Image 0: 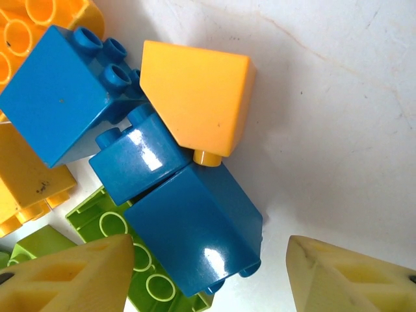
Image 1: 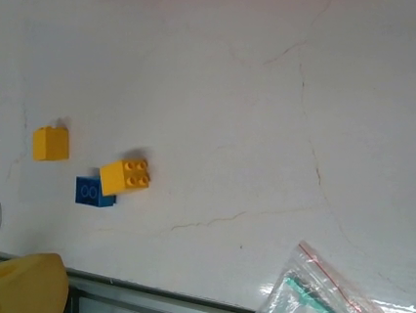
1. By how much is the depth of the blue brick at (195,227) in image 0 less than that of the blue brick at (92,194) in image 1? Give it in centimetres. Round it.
35 centimeters
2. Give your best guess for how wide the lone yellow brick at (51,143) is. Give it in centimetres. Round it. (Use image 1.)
4 centimeters
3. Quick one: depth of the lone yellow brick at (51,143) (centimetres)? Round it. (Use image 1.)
49 centimeters
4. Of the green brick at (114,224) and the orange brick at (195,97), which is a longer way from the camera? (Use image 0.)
the green brick
